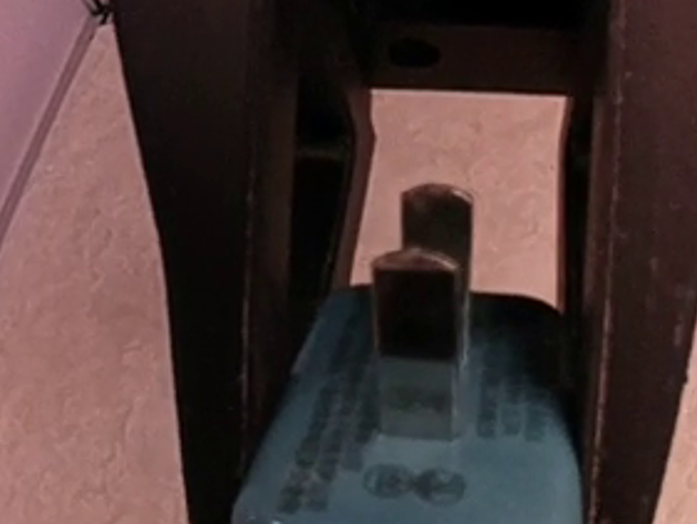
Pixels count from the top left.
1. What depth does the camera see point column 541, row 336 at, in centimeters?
Estimated at 8.1 cm.
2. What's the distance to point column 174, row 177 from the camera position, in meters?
Approximately 0.074 m.
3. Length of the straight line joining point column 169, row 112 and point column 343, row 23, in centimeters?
Somewhere around 3.9 cm.
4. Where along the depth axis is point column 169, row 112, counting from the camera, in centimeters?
Somewhere near 7.4 cm.
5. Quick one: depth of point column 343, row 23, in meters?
Approximately 0.106 m.
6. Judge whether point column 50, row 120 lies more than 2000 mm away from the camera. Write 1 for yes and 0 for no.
0
